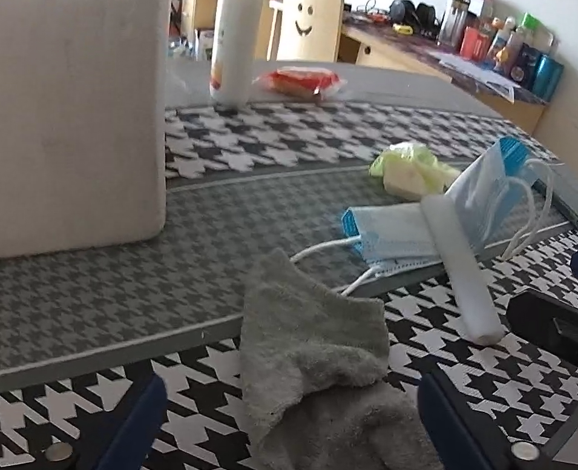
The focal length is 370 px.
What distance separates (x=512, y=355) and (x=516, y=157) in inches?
4.29

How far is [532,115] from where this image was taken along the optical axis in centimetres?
98.2

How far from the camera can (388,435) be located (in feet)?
0.398

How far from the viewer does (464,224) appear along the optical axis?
0.227 metres

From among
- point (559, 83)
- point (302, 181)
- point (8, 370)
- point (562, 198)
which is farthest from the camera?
point (559, 83)

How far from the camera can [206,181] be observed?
0.245 meters

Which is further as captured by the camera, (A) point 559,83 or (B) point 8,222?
(A) point 559,83

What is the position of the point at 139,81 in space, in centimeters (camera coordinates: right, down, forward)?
(-6.1, -6.4, 13.6)

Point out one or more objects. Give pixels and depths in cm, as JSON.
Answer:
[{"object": "tall white foam bin", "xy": [10, 94], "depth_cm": 11.4}, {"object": "white pump bottle", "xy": [236, 20], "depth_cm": 29.0}, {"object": "grey sock", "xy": [331, 426], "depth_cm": 12.6}, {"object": "red packet", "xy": [299, 82], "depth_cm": 38.2}]

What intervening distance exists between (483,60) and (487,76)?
0.268 m

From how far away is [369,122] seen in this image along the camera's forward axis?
1.223ft

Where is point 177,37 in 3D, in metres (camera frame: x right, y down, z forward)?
(-0.828, -1.502, 2.436)

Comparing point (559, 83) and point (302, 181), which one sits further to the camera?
point (559, 83)

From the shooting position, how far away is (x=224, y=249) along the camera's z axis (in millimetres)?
200

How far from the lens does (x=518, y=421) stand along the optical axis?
142mm

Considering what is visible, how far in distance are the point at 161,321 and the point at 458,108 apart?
529 millimetres

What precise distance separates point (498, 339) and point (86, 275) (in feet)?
0.728

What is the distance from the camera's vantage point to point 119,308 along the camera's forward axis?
0.159 meters
